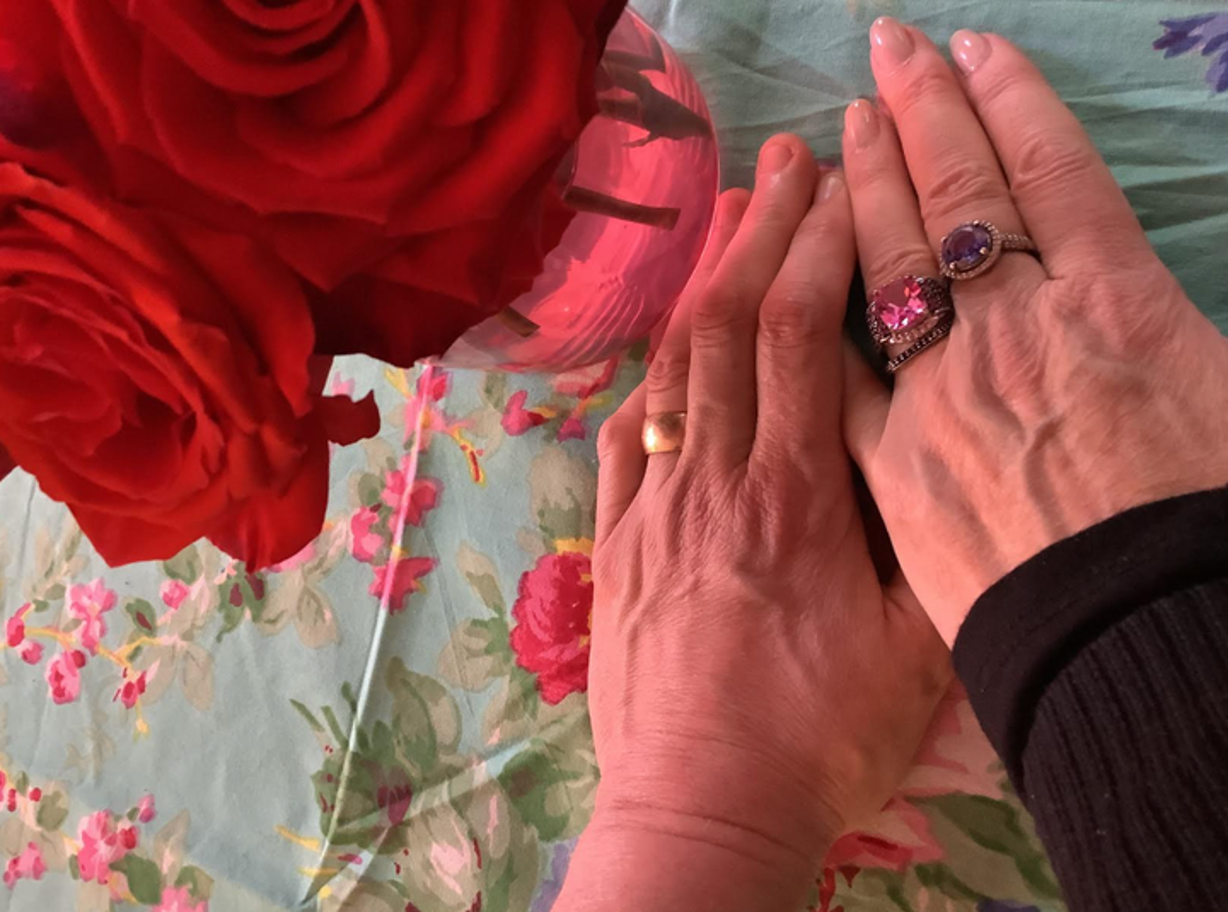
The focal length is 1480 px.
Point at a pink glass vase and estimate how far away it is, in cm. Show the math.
Position in the image: (618, 219)
Edges: (550, 369), (683, 65)
Apparent size = sqrt((683 - 550)**2 + (369 - 65)**2) = 332 px
Physical size ~ 9.5 cm
Distance from the camera = focal length * physical size / apparent size = 1480 * 9.5 / 332 = 42.3 cm
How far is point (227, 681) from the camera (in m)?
0.566
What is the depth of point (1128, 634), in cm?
35.2
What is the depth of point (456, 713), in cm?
51.6
